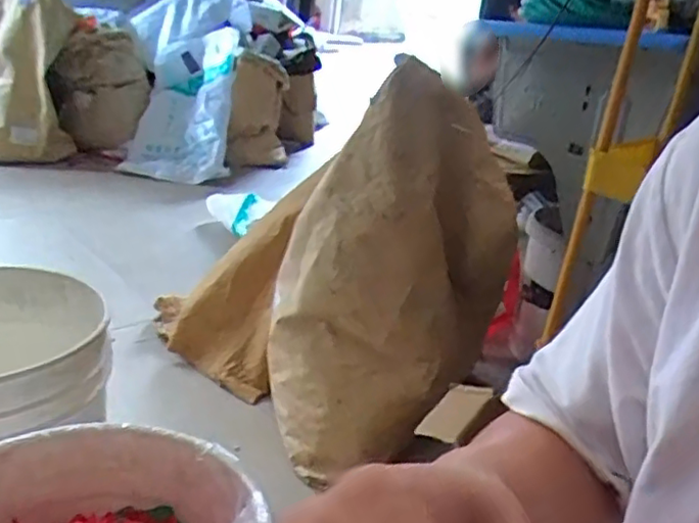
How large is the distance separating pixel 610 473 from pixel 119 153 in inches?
97.04

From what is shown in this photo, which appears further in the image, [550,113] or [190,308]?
[190,308]

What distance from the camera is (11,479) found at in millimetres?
581

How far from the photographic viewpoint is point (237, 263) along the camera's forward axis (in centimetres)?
133.5

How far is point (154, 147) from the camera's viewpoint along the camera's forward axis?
100.17 inches

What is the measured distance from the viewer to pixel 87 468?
610 millimetres

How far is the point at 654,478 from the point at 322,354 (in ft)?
2.747

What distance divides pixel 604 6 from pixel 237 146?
199.5 cm

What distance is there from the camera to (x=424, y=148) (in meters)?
0.989

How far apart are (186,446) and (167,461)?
3.0cm

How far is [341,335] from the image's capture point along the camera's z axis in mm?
1076

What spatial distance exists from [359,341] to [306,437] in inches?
7.17

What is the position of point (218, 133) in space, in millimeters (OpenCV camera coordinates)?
(-545, -533, 2642)

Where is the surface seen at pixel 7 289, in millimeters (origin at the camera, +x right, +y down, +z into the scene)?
(-481, 40, 895)

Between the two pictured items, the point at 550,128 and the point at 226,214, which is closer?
the point at 550,128

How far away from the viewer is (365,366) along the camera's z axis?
106.6 cm

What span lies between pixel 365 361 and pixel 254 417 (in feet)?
0.899

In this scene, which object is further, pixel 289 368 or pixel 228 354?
pixel 228 354

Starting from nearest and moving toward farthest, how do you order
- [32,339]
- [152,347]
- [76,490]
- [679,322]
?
[679,322] → [76,490] → [32,339] → [152,347]

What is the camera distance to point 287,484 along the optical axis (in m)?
1.108

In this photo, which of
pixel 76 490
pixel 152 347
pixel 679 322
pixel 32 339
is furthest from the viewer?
pixel 152 347

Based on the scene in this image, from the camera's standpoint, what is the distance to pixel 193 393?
119.2cm

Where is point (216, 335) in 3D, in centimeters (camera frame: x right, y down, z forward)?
(-28.3, 15.7, 135.2)
